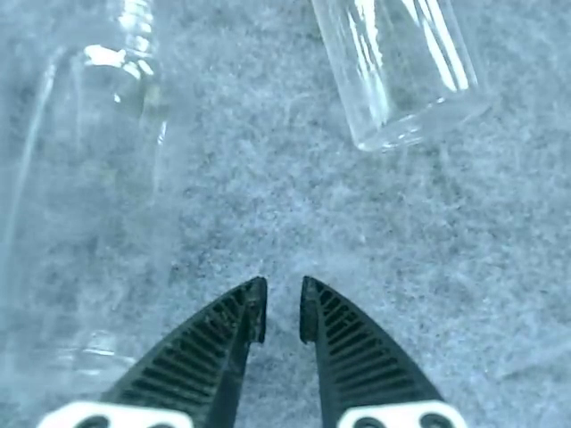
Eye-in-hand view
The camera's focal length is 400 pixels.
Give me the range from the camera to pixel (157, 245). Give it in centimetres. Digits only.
13.3
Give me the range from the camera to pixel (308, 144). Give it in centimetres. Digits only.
14.1
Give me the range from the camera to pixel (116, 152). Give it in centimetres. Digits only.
13.5
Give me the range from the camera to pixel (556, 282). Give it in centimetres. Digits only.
14.4
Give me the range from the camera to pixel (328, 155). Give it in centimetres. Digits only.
14.2
